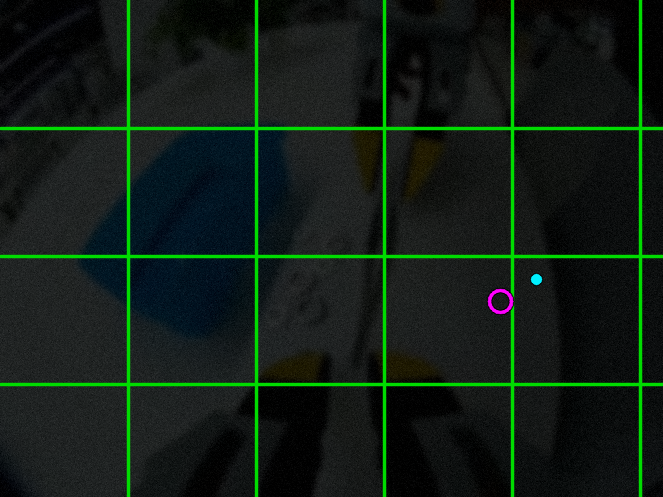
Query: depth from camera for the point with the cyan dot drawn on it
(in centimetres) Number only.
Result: 14.3
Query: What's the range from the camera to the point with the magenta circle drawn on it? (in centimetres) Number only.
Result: 14.0
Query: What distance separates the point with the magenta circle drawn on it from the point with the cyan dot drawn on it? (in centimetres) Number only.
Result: 3.7
